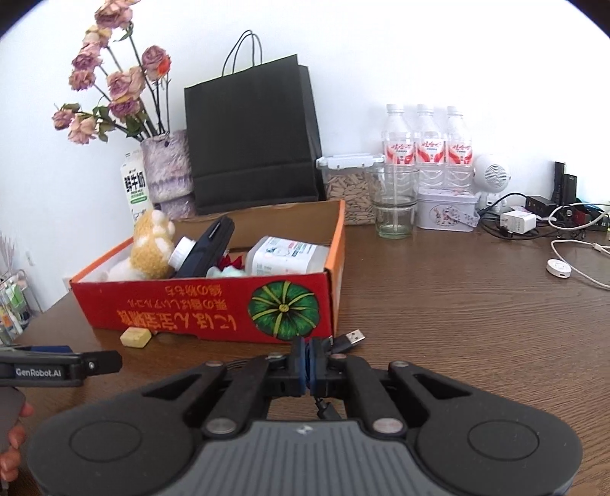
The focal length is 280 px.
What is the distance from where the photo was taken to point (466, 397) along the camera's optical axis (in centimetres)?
6.2

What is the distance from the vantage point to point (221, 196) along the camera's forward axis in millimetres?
534

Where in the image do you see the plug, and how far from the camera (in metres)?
(349, 338), 0.229 metres

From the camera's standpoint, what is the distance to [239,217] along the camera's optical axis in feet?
1.43

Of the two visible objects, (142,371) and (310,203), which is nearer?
(142,371)

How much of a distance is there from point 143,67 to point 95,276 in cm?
39.4

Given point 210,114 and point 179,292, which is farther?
point 210,114

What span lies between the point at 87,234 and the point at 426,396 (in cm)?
113.7

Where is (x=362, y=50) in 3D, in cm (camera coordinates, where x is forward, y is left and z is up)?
(43.7, -11.6, 45.9)

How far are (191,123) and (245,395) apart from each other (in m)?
0.57

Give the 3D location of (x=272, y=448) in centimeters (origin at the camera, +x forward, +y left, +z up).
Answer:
(4.8, 0.7, -3.4)

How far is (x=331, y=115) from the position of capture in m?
0.52

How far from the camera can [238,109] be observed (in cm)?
45.1

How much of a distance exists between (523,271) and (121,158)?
3.144 feet

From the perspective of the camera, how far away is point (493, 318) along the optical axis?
23.1 cm

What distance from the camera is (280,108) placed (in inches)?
16.94

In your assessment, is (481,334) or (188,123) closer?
(481,334)

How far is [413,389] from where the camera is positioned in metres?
0.07
